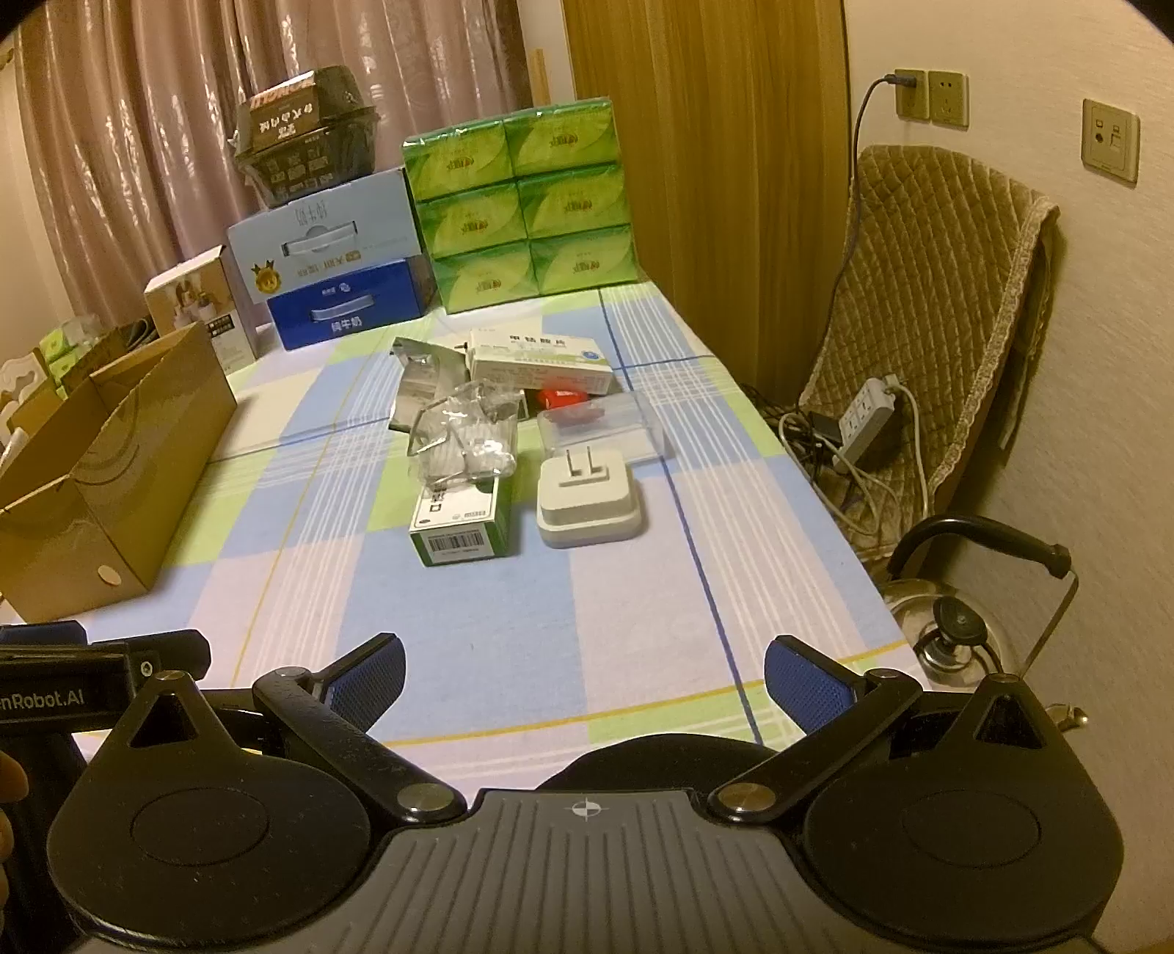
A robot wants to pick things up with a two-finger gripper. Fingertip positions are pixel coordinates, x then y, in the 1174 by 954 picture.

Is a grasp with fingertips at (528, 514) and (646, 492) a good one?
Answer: Yes

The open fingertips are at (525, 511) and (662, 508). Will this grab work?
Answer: Yes

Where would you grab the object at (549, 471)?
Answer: [[529, 512], [652, 495]]

